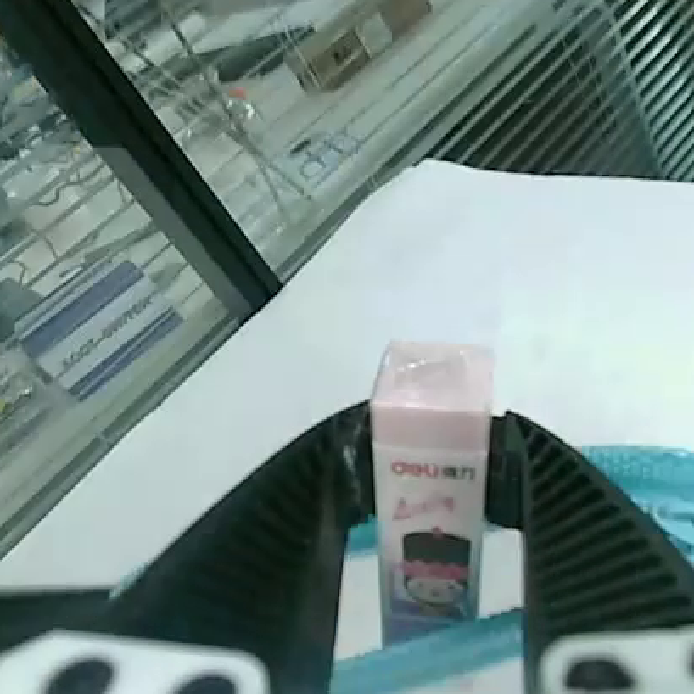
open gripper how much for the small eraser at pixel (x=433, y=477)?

1.9 cm

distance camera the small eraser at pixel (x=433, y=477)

13.1 cm

